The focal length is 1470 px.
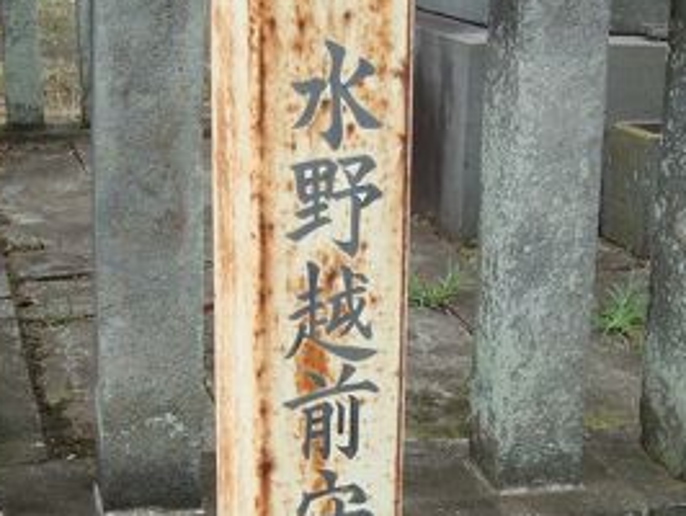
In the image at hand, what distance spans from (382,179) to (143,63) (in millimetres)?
1168

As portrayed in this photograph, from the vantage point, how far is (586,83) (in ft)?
8.70

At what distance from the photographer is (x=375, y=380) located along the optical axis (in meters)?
1.41

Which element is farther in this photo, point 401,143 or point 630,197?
point 630,197

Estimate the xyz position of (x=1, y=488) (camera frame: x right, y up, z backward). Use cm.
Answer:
(-64, -43, -272)

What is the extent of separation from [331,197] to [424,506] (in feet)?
4.94

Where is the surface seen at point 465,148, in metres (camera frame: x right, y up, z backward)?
(0.43, 0.38, -5.18)

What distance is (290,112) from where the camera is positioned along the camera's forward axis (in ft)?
4.31

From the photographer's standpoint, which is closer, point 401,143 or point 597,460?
point 401,143

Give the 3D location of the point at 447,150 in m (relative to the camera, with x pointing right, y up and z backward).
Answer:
(0.37, 0.38, -5.32)

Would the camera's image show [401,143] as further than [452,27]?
No

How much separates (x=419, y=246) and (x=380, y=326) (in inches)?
147

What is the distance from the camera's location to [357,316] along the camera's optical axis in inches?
54.4

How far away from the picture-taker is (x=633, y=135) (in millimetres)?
4947

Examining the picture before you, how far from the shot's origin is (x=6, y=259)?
4819 mm

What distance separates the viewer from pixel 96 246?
8.38ft

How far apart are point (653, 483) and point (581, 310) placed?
0.41 metres

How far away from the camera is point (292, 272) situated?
135 centimetres

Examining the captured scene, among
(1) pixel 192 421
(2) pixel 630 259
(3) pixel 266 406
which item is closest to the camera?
(3) pixel 266 406

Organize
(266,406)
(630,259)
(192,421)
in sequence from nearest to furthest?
1. (266,406)
2. (192,421)
3. (630,259)

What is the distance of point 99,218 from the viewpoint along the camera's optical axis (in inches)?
99.4

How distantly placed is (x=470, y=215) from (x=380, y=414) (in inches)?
148

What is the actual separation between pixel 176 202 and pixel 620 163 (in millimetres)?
2807
